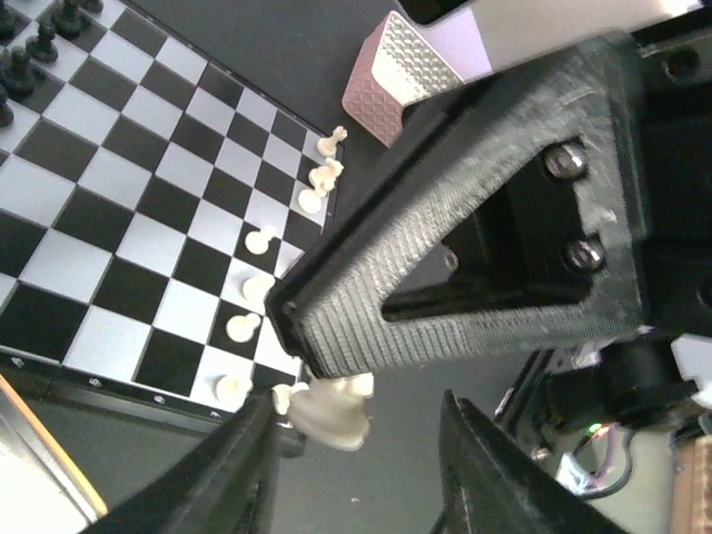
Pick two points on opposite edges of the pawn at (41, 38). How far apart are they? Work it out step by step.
Actual size ≈ 1.9 cm
Edge pixels: (41, 25), (41, 61)
Size in pixels = 61 − 25 = 36 px
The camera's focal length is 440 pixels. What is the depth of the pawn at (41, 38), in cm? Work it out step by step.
Distance from the camera = focal length × actual size ÷ size in pixels = 440 × 1.9 ÷ 36 = 23.2 cm
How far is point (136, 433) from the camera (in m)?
0.224
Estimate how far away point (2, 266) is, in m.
0.204
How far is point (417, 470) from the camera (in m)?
0.338
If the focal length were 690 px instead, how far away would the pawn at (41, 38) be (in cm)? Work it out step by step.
Distance from the camera = focal length × actual size ÷ size in pixels = 690 × 1.9 ÷ 36 = 36.4 cm
